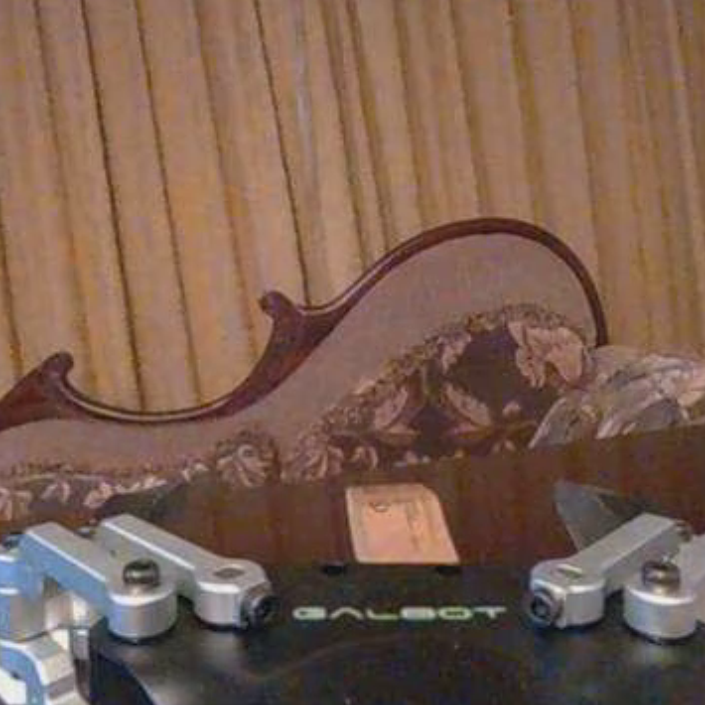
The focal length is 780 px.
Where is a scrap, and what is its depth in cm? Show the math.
Location: (402, 531)
Edge pixels: (348, 524), (447, 524)
Apparent size = 447 - 348 = 99 px
Real size ≈ 6.6 cm
Depth = focal length × real size / apparent size = 780 × 6.6 / 99 = 52.0 cm
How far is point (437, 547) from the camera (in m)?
0.508
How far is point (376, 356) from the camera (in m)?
1.866
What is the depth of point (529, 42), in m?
2.447
